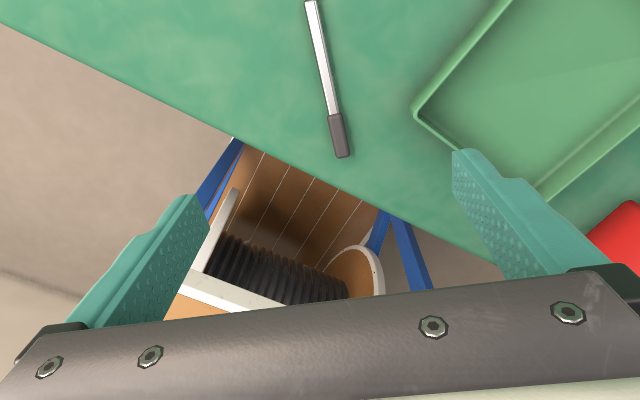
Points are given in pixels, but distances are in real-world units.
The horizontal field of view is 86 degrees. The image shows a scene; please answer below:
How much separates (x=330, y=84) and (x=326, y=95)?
0.012 m

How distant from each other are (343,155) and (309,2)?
6.30 inches

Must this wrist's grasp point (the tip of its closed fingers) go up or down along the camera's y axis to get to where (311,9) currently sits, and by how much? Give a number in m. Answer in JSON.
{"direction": "up", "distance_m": 0.180}

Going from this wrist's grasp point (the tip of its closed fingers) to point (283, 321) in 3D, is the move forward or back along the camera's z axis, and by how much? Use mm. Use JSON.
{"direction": "back", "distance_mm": 89}

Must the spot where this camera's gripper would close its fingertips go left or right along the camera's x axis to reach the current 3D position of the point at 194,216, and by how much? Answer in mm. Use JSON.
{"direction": "left", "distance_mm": 55}

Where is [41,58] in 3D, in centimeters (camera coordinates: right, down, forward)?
(-86.5, -43.9, 107.1)

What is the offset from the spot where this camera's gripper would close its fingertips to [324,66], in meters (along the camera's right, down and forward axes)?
(0.004, -0.135, 0.205)

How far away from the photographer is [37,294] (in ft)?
4.989

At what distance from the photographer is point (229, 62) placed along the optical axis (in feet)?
1.199

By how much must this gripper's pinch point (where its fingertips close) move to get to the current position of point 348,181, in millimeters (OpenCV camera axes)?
(35, -20, 280)

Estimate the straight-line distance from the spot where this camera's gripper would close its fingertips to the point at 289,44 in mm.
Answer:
258

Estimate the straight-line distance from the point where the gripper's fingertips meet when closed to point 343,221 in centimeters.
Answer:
102.2

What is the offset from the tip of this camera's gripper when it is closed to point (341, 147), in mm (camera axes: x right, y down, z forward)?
(24, -57, 246)

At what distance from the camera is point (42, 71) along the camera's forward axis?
3.578 ft

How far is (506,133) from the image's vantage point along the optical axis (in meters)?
0.393

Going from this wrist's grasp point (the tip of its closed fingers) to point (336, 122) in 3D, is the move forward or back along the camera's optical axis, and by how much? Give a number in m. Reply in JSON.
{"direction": "forward", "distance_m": 0.231}

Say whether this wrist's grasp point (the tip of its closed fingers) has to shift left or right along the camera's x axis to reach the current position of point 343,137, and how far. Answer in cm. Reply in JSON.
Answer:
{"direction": "right", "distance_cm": 2.6}

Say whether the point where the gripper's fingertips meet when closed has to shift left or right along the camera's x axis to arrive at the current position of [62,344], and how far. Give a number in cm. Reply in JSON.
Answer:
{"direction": "left", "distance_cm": 5.3}

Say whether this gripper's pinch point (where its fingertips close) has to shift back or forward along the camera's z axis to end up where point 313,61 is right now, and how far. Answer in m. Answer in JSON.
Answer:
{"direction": "forward", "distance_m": 0.210}
